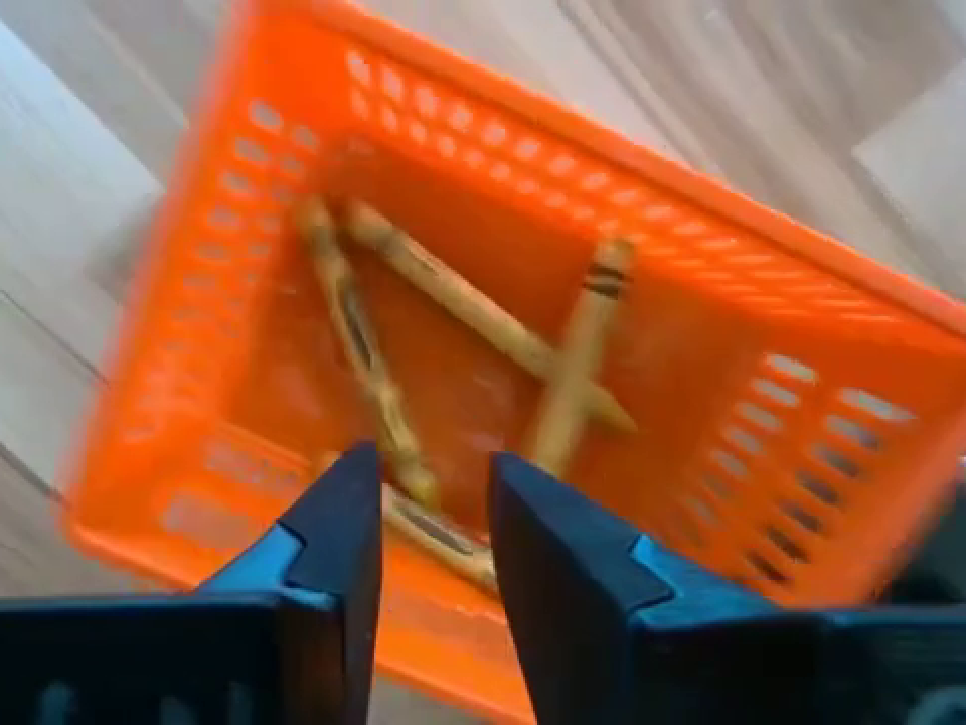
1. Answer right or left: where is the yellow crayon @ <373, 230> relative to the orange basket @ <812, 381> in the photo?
Left.
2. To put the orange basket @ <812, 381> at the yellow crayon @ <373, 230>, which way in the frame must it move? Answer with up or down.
Up.
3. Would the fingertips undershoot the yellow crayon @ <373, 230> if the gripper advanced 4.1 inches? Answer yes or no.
No.
